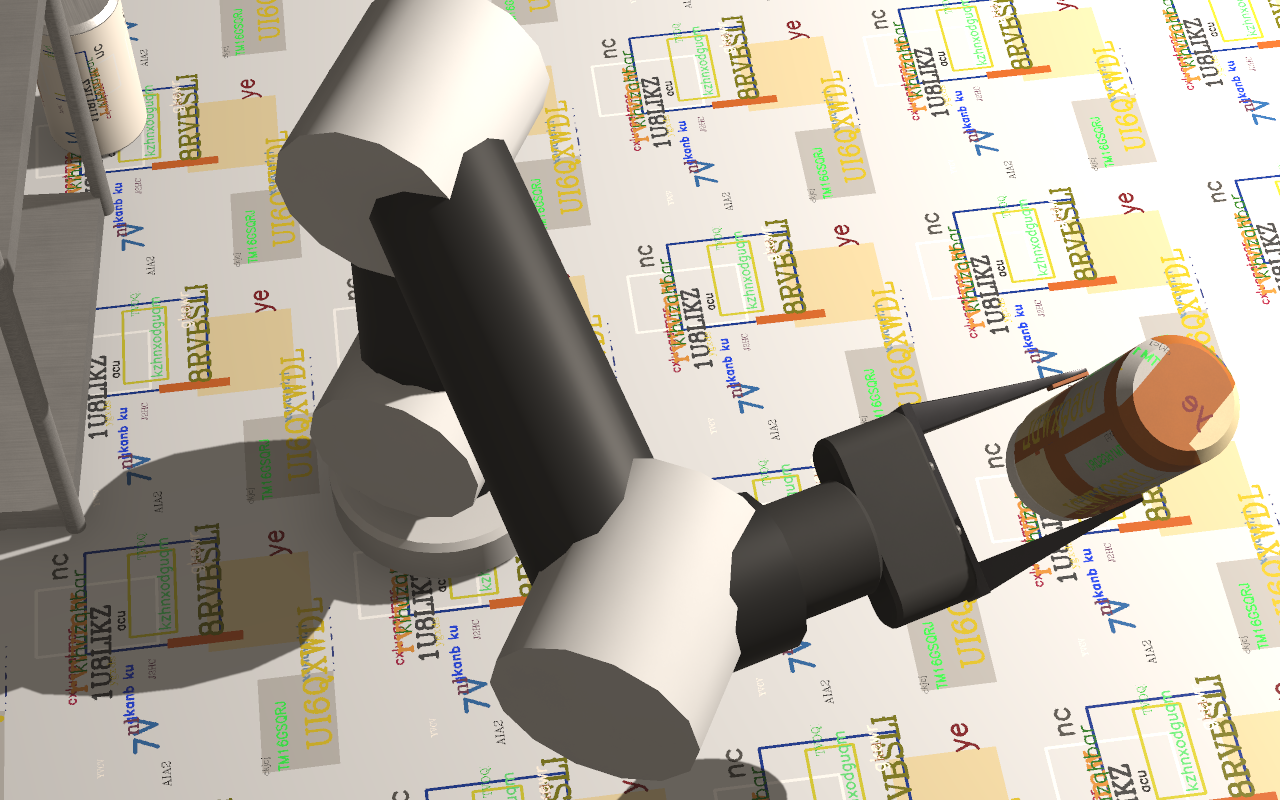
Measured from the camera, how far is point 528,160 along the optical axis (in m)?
1.826

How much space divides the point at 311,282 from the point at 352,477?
0.224m

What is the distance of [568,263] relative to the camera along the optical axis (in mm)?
1771

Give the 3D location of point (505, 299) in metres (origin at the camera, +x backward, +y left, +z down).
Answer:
(-1.321, 0.065, -0.049)

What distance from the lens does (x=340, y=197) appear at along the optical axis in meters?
1.376

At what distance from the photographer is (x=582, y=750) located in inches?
51.02

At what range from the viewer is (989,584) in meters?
1.342

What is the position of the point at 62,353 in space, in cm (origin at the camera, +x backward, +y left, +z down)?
(-171.0, 36.3, -2.9)

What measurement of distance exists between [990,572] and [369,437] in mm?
387

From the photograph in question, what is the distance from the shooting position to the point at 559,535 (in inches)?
50.31

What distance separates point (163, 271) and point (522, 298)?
51.8 cm

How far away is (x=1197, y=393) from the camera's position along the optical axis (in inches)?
51.93

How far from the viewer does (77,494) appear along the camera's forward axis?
5.452 feet

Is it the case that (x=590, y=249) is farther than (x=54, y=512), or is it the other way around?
(x=590, y=249)

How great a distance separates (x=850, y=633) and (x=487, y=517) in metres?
0.224

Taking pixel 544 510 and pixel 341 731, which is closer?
pixel 544 510
